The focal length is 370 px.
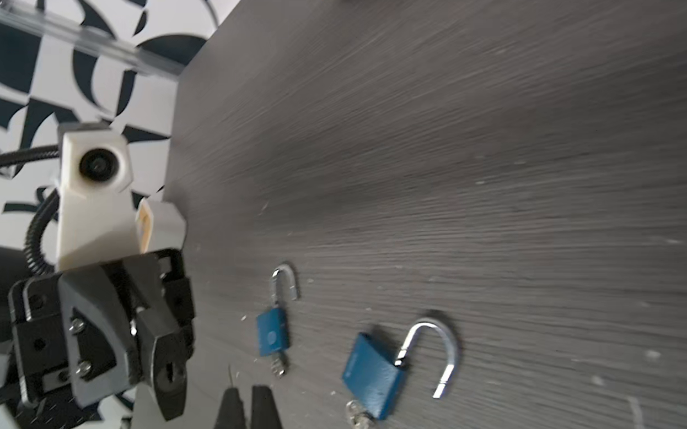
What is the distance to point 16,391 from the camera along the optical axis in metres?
0.243

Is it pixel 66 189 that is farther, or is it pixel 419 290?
pixel 419 290

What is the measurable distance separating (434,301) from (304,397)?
14.3 centimetres

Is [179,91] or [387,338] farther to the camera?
[179,91]

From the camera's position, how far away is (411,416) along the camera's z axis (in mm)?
245

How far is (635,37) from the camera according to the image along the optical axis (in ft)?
0.649

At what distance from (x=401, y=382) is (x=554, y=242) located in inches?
4.53

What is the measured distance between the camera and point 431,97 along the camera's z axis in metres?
0.269

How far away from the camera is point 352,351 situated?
0.268 metres

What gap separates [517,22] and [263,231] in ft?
0.901

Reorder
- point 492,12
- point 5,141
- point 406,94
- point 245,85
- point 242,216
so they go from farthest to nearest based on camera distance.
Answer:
point 5,141 → point 245,85 → point 242,216 → point 406,94 → point 492,12

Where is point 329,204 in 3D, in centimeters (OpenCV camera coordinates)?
(-1.5, -0.8, 32.8)

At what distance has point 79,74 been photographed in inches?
26.85

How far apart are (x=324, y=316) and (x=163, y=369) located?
18.5 centimetres

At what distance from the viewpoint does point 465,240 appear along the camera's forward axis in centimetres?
23.7

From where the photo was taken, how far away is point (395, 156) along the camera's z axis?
284mm

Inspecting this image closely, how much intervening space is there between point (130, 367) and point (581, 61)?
248 millimetres

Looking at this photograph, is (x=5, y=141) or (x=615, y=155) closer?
(x=615, y=155)

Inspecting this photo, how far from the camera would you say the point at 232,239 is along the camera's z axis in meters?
0.452

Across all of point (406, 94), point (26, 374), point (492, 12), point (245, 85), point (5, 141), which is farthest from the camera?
point (5, 141)

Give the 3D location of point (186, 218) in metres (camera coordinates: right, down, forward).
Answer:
(-0.272, 0.007, 0.599)

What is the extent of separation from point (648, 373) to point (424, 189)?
0.126 meters

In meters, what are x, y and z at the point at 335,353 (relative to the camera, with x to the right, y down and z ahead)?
(-0.009, 0.100, 0.297)
